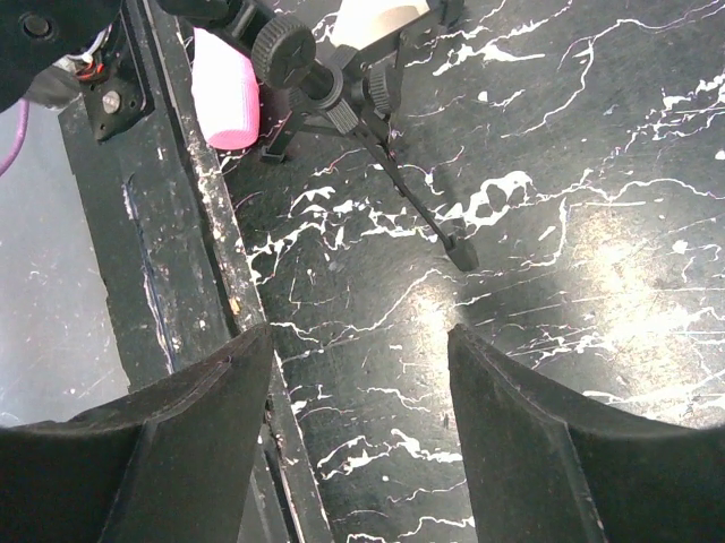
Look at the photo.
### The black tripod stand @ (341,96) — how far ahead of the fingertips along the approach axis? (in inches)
4.0 inches.

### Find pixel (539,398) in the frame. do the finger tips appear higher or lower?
Higher.

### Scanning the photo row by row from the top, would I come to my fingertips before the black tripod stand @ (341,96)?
No.

